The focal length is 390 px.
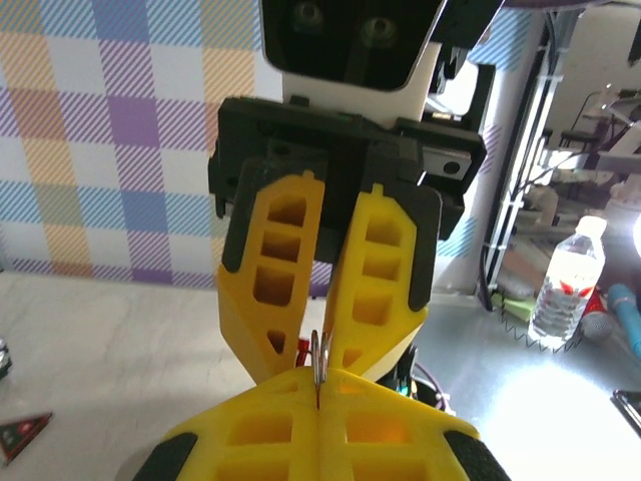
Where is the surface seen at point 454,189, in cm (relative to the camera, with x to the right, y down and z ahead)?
(5.5, -2.0, 15.5)

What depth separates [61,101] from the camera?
70.1 centimetres

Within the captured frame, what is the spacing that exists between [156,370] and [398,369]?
0.348m

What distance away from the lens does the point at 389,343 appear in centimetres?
10.5

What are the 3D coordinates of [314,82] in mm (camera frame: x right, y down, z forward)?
(0, -57, 140)

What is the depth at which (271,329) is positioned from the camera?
0.103 meters

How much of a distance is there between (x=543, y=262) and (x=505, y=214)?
0.345 m

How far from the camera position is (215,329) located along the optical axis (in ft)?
2.169

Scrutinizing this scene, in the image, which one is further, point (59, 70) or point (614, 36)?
point (614, 36)

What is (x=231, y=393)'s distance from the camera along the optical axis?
0.541 m

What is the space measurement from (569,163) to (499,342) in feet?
1.097

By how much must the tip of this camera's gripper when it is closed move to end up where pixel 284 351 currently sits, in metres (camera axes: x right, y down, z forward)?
(-0.009, -0.007, 0.009)

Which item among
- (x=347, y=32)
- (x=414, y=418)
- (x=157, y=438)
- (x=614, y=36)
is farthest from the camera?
(x=614, y=36)

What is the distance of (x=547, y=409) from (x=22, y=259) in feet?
3.380

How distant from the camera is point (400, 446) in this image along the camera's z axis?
0.198 feet

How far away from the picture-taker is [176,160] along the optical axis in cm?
74.2

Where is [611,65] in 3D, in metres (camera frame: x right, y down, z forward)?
(2.588, -1.537, 3.399)

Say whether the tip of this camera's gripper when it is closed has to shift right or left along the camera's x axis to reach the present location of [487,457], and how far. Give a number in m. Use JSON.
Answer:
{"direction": "right", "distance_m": 0.025}

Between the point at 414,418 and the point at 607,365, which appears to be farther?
the point at 607,365

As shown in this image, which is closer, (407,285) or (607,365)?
(407,285)

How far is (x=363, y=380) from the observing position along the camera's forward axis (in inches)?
3.25

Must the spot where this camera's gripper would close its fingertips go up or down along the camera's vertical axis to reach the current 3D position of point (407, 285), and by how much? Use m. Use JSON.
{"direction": "up", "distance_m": 0.023}

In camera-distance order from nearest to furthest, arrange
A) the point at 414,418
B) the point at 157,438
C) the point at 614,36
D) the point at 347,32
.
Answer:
the point at 414,418 → the point at 347,32 → the point at 157,438 → the point at 614,36

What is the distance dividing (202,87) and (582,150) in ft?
2.184

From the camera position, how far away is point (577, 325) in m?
0.693

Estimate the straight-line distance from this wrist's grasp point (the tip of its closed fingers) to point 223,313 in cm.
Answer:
3.5

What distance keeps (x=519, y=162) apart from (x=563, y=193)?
2.061 ft
